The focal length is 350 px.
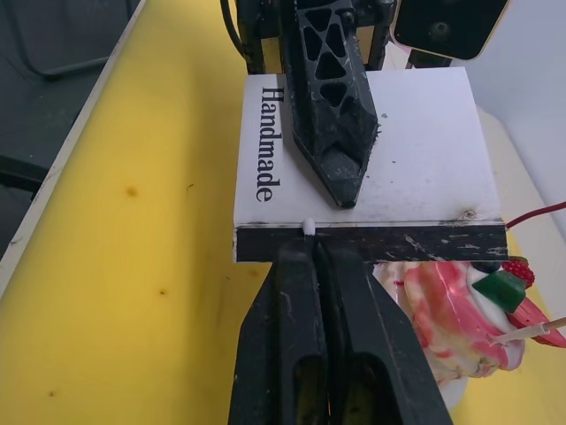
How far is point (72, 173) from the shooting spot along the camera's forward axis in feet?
0.568

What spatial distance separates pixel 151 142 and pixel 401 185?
15.7cm

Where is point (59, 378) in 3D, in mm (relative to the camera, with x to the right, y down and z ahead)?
(-86, 65, 130)

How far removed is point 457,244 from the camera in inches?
4.11

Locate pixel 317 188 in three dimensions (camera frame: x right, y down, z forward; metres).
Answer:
(0.011, -0.007, 0.113)

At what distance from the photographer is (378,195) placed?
110mm

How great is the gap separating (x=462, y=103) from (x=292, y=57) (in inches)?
2.50

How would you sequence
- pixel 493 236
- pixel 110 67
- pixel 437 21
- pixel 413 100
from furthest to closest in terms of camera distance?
pixel 110 67
pixel 437 21
pixel 413 100
pixel 493 236

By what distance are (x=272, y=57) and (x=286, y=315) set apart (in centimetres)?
11.5

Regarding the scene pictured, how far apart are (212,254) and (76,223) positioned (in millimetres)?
69

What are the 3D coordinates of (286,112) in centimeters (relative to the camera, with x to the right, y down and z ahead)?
(0.1, -3.6, 12.7)

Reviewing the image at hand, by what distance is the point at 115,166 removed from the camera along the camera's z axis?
0.616 feet

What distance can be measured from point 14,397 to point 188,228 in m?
0.100

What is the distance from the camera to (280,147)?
12.1 centimetres

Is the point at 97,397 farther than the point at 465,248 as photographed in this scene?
Yes

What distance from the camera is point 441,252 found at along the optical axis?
10.5 centimetres

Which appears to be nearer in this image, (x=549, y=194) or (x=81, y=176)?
(x=81, y=176)

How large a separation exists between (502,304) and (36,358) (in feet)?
0.711

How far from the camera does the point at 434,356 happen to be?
0.627ft

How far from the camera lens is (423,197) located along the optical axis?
109mm

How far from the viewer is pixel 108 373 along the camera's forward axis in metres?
0.139

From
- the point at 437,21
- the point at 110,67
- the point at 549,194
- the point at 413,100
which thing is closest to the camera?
the point at 413,100

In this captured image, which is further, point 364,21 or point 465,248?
point 364,21
